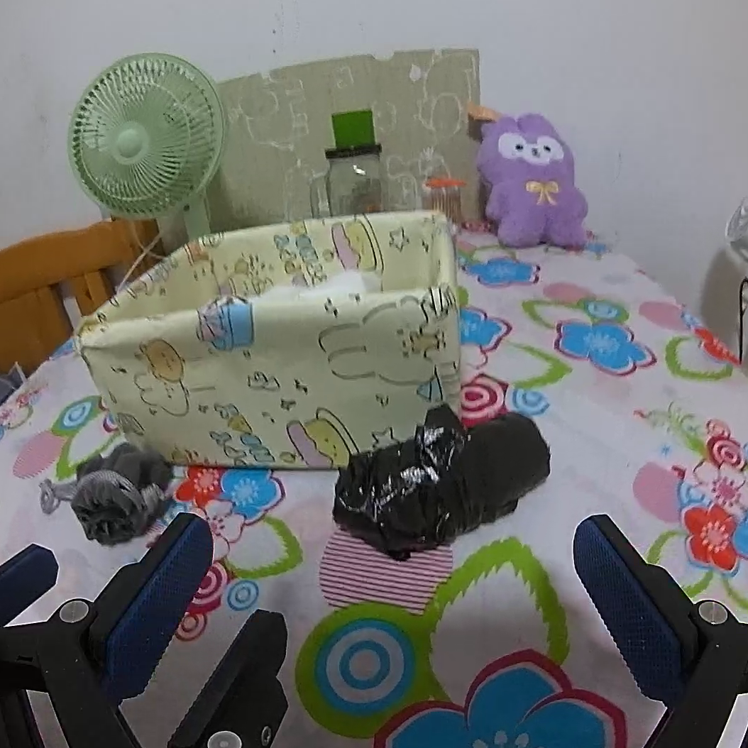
Perspective aside, which is smaller, the pale yellow fabric storage box near <208, 372> or the black plastic bag near <413, 495>? Format: JSON
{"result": "black plastic bag"}
For the purple plush toy near <535, 203> to end up at the pale yellow fabric storage box near <208, 372>, does it shift right or left? Format: JSON
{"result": "left"}
To get to the pale yellow fabric storage box near <208, 372> in this view, which way must the black plastic bag near <413, 495> slide, left or right? Format: JSON
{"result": "left"}
Using the purple plush toy near <535, 203> as the baseline, is the pale yellow fabric storage box near <208, 372> farther from the camera or closer to it? Format: JSON
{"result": "closer"}
On screen, is the pale yellow fabric storage box near <208, 372> positioned down or up compared with the purple plush toy near <535, 203>? Format: JSON
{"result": "down"}
is the black plastic bag near <413, 495> down or up from the pale yellow fabric storage box near <208, 372> in the photo? one word answer
Format: JSON
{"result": "down"}
Is the purple plush toy near <535, 203> closer to the camera or farther from it than the black plastic bag near <413, 495>? Format: JSON
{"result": "farther"}
